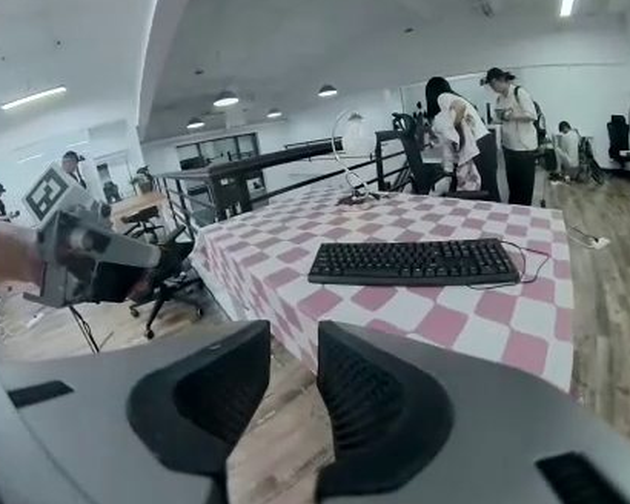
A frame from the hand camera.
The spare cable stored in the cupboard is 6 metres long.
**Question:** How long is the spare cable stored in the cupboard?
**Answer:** 6 metres

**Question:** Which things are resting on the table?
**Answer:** A keyboard and a lamp.

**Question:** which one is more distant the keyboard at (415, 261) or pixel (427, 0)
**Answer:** Pixel (427, 0)

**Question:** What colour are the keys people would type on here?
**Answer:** The keys are black.

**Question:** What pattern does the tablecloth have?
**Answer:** Checkered

